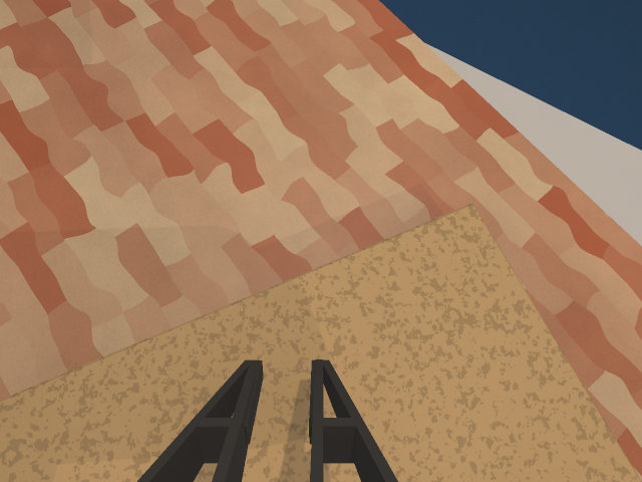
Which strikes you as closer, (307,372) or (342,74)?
(307,372)

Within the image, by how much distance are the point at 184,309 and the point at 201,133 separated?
74 millimetres

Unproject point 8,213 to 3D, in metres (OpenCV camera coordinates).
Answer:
(-0.118, -0.010, 0.148)

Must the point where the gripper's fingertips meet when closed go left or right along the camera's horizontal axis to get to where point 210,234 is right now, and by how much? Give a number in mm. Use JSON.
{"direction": "left", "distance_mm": 34}

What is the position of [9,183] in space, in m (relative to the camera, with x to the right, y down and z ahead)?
(-0.121, -0.022, 0.152)

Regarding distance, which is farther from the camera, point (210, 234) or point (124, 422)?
point (210, 234)

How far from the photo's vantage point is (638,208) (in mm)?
168

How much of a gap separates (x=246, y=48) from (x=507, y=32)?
61.50 inches

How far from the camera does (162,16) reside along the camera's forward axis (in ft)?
0.602

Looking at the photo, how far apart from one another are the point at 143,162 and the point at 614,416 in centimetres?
19.9

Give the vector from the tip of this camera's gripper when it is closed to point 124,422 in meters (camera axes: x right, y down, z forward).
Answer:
(-0.046, 0.017, 0.005)

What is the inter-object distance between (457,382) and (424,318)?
2.1cm

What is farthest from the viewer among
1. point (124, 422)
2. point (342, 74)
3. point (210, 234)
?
point (342, 74)

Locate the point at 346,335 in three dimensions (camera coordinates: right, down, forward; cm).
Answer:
(0.8, 2.9, 12.1)

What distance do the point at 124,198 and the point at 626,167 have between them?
213 millimetres

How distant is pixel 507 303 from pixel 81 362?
143mm

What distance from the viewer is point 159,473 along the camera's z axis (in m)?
0.070

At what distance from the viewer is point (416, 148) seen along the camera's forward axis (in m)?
0.169

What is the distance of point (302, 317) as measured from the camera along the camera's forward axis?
0.122 meters

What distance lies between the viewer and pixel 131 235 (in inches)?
5.84

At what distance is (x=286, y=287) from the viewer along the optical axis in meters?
0.124

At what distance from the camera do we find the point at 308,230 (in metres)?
0.153

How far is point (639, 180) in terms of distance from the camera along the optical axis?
172mm

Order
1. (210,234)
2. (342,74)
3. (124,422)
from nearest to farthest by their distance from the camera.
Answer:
(124,422), (210,234), (342,74)

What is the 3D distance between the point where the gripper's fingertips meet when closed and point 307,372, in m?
0.015
